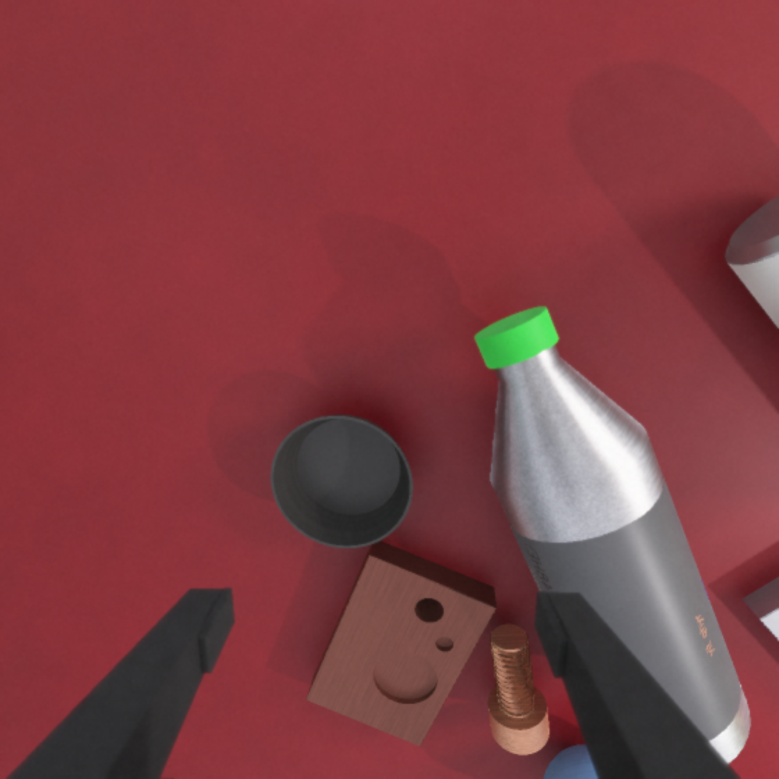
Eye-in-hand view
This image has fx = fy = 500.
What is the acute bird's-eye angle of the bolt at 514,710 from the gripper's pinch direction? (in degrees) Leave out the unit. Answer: 81
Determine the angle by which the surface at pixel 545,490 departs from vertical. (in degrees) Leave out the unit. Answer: 55
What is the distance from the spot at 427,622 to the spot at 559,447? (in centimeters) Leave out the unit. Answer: 13.3
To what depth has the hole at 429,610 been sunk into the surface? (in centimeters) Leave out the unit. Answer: 1.4
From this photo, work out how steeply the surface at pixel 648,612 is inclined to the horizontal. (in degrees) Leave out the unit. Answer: 8
